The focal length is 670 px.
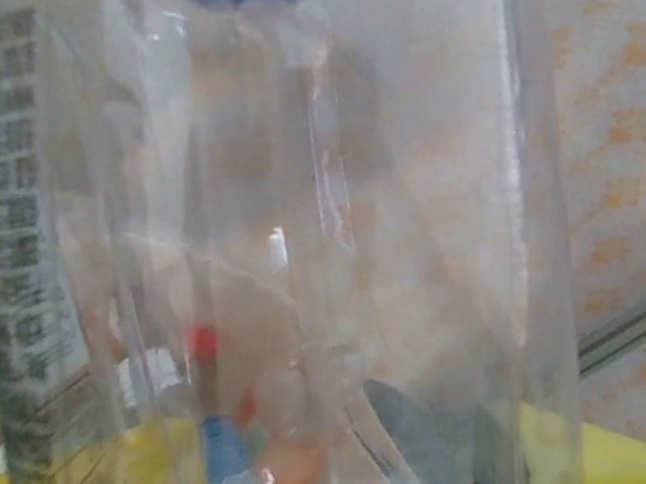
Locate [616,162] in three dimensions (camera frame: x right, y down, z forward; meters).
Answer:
(0.298, -0.081, 0.669)

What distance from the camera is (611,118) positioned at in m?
0.626

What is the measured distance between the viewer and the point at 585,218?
0.728m

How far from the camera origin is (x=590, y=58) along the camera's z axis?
57.3cm

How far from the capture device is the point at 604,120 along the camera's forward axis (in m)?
0.627

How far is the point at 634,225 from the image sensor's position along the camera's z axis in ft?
2.445

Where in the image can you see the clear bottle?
(275, 203)

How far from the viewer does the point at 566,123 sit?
0.626 meters

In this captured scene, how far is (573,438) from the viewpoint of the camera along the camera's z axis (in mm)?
79

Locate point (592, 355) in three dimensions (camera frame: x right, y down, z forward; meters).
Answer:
(0.354, 0.148, 0.887)

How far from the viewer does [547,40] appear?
55.5 centimetres
